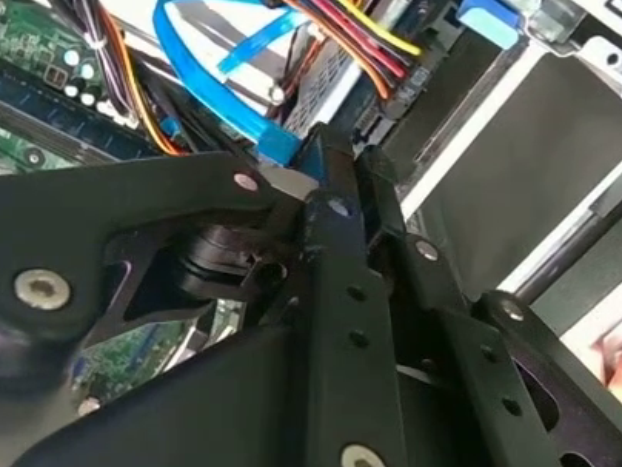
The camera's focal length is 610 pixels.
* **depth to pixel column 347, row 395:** 74 millimeters.
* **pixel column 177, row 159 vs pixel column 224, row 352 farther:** Pixel column 177, row 159.
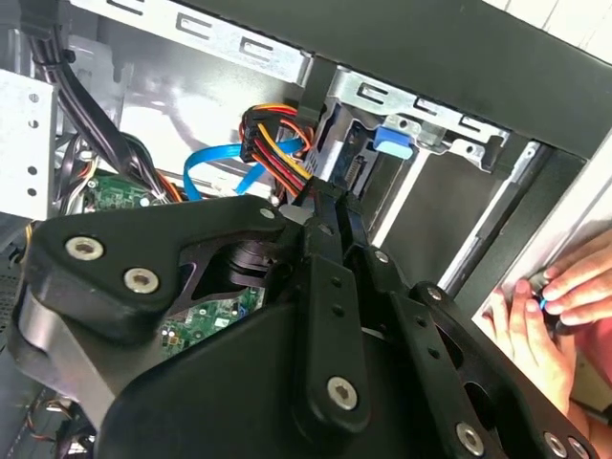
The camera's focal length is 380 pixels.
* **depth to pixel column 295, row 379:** 68 millimeters.
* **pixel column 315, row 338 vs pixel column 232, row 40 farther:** Pixel column 232, row 40.
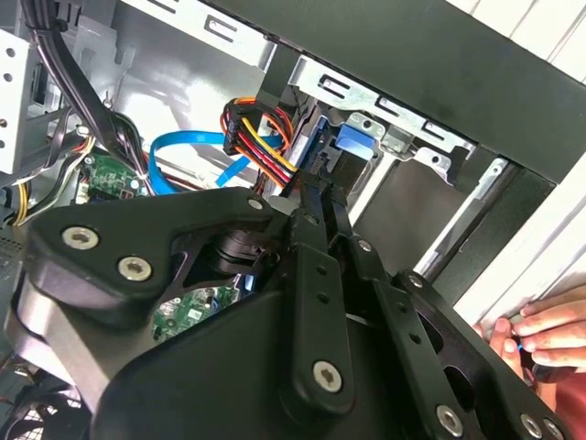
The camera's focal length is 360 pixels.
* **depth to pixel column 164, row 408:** 55 millimeters.
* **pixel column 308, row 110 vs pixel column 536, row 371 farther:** Pixel column 536, row 371.
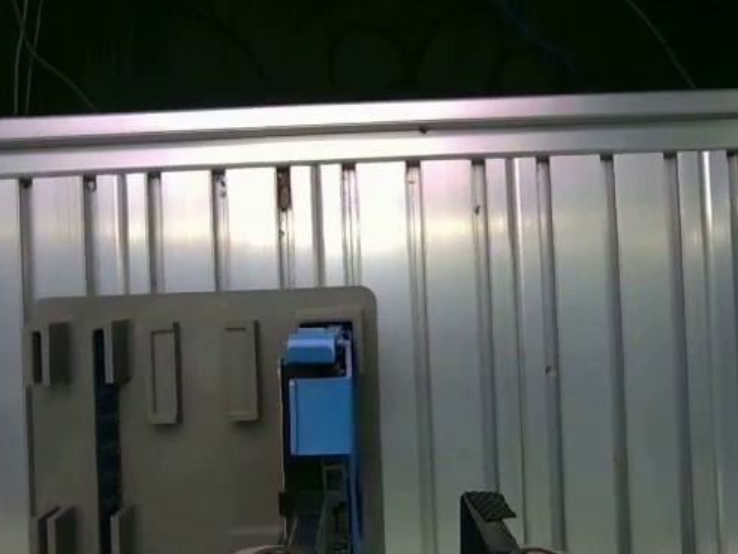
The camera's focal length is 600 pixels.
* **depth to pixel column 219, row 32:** 1205 millimeters.
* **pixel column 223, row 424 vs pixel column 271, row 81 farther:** Pixel column 271, row 81.
